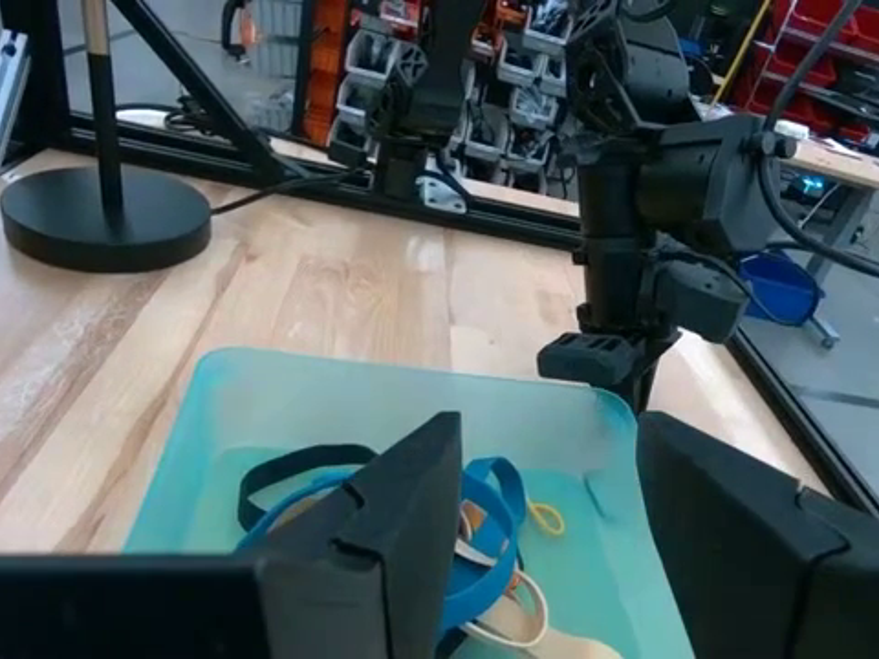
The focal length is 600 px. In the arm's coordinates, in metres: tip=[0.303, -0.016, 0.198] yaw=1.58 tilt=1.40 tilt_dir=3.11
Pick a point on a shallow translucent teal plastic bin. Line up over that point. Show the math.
Shallow translucent teal plastic bin: at (273, 401)
Going straight down, the gripper lands: below the picture
Gap right in the picture ≈ -0.101 m
Gap up in the picture ≈ 0.191 m
Picture right, in the arm's axes = (cos(yaw), sin(yaw)) = (cos(1.58), sin(1.58)) = (-0.009, 1.000)
Picture up, in the arm's axes = (-sin(yaw), cos(yaw)) = (-1.000, -0.009)
Move = gap right × picture right + gap up × picture up = -0.101 × (-0.009, 1.000) + 0.191 × (-1.000, -0.009) = (-0.190, -0.103) m
Target = tip + move = (0.303, -0.016) + (-0.190, -0.103) = (0.113, -0.119) m
Length of the move = √((-0.190)² + (-0.103)²) = 0.216 m
Lined up already (within 0.02 m)? 0.216 ≥ 0.02, so no
